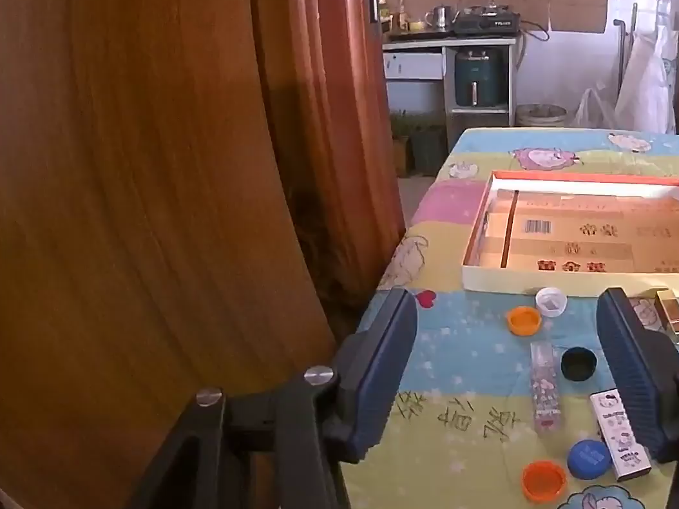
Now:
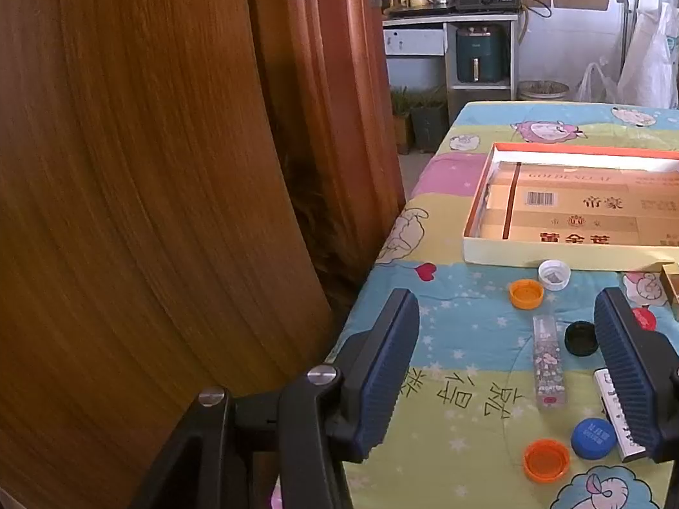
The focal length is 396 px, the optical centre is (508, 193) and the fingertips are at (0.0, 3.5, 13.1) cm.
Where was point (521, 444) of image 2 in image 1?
[519, 466]
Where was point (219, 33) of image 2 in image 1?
[226, 69]
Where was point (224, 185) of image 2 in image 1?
[225, 218]
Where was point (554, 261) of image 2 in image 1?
[551, 289]
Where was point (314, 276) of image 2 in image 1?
[317, 302]
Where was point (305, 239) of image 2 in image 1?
[308, 265]
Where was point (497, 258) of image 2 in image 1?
[495, 286]
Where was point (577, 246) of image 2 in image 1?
[573, 274]
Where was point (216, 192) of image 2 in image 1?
[216, 225]
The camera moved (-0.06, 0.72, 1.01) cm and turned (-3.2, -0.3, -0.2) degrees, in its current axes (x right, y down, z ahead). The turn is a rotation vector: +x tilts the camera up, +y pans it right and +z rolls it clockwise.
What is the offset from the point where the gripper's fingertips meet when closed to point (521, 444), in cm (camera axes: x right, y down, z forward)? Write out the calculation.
Match in image 1: (519, 466)
Lens distortion: too large to triangulate
Depth by eye ~ 23.1 cm
Right of the camera ~ 0.9 cm
Down from the camera ~ 17.1 cm
From the fingertips = (right, down, depth) - fingertips = (0.9, 17.1, 23.1) - (0.0, 3.5, 13.1) = (0.9, 13.6, 10.0) cm
Between the fingers? no
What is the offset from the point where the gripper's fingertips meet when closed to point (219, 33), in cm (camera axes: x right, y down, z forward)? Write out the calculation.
Match in image 1: (226, 69)
Lens distortion: too large to triangulate
Depth by eye ~ 17.6 cm
Right of the camera ~ -17.4 cm
Down from the camera ~ -9.6 cm
From the fingertips = (right, down, depth) - fingertips = (-17.4, -9.6, 17.6) - (0.0, 3.5, 13.1) = (-17.4, -13.1, 4.5) cm
Between the fingers? no
